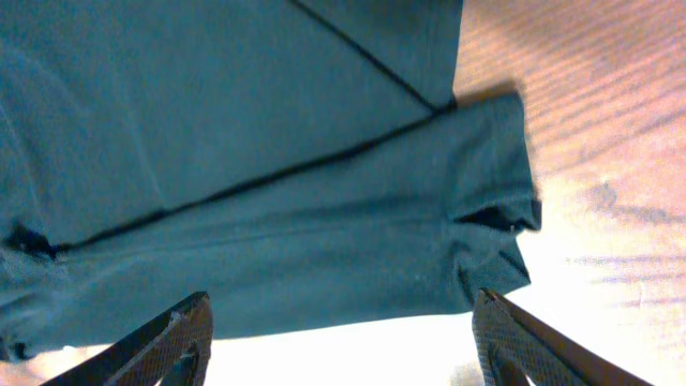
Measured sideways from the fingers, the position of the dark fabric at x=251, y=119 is 66 mm to the left.
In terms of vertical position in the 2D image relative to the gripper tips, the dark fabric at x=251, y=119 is further up.
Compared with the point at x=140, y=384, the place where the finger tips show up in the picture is higher.
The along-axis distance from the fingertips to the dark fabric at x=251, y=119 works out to 180 mm.
